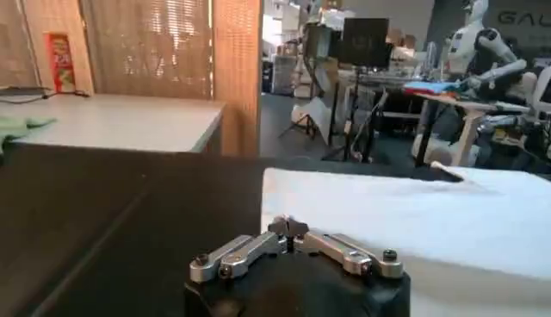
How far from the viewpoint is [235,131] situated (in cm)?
111.7

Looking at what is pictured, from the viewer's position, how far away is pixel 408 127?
4013 millimetres

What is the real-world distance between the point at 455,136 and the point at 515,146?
616 mm

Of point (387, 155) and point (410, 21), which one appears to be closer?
point (387, 155)

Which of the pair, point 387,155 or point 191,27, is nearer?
point 191,27

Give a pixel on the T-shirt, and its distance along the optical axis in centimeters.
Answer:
[448,207], 43.8 centimeters

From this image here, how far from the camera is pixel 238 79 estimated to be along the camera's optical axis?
1.051m

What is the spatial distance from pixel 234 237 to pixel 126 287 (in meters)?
0.120

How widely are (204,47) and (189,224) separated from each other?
3.572ft

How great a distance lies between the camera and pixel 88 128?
0.681 metres

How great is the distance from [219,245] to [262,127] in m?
3.588

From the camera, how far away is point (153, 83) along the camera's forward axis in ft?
4.122

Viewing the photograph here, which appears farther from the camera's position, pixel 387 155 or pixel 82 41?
pixel 387 155

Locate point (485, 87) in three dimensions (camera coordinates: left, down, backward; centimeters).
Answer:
(-195.7, -65.6, -259.5)

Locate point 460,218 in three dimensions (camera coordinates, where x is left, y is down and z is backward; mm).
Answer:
(-270, 86, -408)

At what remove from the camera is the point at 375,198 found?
44.7 centimetres

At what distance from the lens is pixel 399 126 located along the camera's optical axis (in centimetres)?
407.1

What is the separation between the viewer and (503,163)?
9.586 feet
